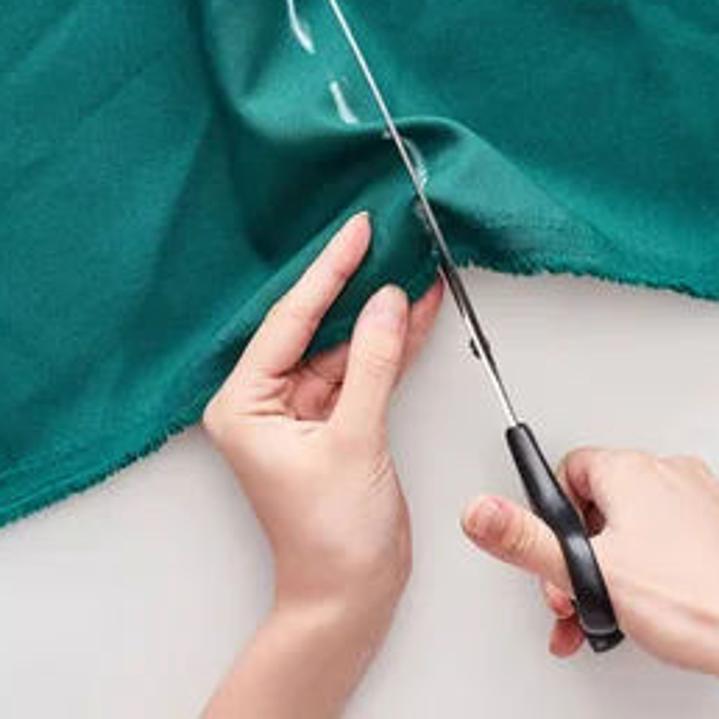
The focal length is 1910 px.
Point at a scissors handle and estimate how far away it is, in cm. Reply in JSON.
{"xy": [567, 539], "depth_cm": 69.5}
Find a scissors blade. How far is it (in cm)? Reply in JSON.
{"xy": [430, 224], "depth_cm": 73.8}
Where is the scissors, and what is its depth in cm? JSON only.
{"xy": [519, 430], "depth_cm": 71.0}
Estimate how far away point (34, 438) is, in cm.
75.7
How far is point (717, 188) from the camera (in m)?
0.76
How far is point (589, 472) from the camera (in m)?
0.73
